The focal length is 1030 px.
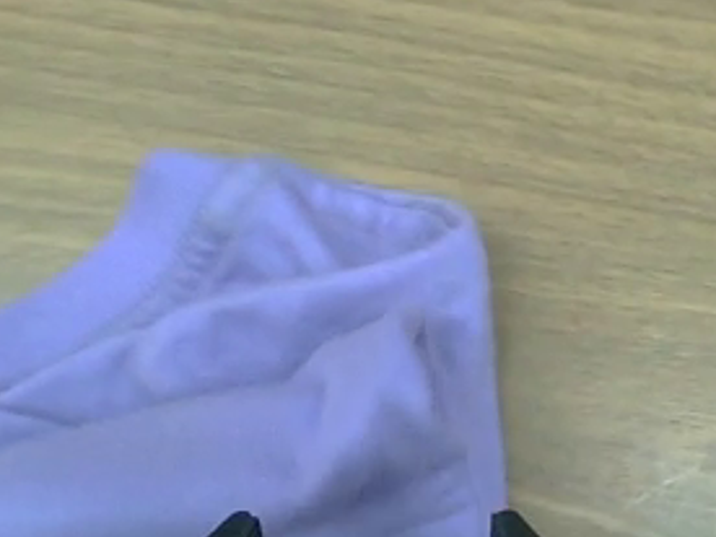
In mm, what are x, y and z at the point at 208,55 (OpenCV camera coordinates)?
(-33, -47, 239)

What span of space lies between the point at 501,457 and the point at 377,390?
31mm

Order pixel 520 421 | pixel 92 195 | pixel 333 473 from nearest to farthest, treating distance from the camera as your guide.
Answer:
1. pixel 333 473
2. pixel 520 421
3. pixel 92 195

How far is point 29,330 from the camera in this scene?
22.8cm

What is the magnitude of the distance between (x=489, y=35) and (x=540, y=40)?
11 millimetres

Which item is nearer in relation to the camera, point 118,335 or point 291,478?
point 291,478

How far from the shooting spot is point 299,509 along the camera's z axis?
0.194 metres

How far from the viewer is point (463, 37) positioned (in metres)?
0.232

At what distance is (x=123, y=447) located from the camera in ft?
0.655

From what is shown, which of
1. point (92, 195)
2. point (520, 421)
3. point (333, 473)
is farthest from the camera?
point (92, 195)

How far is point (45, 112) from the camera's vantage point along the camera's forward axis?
0.791 ft

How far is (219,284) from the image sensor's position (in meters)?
0.222

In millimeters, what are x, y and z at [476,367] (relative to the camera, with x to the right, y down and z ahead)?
(24, 20, 204)

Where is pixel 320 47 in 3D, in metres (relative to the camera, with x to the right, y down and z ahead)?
(-0.008, -0.048, 0.236)

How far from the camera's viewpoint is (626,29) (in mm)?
228

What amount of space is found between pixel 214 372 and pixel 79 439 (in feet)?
0.098

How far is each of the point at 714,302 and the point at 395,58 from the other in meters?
0.087

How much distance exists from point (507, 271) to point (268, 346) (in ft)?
0.175

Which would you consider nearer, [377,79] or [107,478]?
[107,478]

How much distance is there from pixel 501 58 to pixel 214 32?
0.212 ft

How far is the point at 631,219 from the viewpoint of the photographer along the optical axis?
0.219 m

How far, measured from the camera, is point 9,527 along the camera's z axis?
0.195m

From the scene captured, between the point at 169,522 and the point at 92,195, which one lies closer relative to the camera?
the point at 169,522
